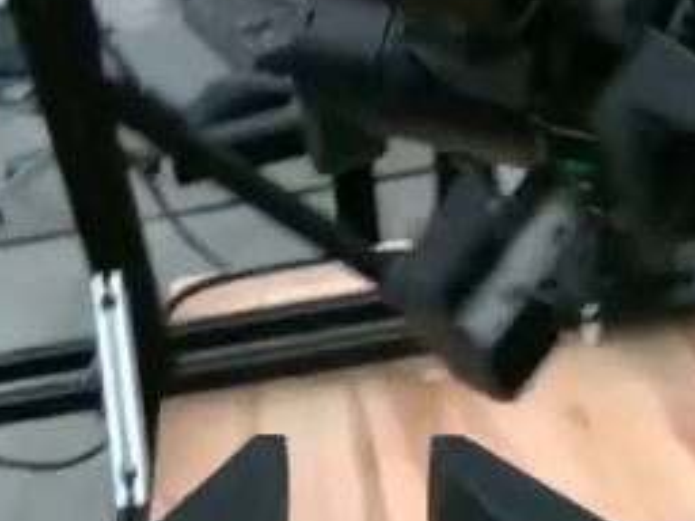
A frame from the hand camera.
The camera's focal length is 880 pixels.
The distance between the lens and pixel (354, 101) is 29.9 cm.
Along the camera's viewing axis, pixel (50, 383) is 64.2 cm out.
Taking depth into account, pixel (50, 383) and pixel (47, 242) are 250.9 cm apart.
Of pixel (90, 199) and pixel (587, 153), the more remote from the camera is pixel (90, 199).
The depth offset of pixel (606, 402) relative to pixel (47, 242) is -243.8 cm.
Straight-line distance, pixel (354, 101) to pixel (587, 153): 9.5 cm.
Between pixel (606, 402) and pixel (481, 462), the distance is 50.0 cm.
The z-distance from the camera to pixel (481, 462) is 9.6 cm.
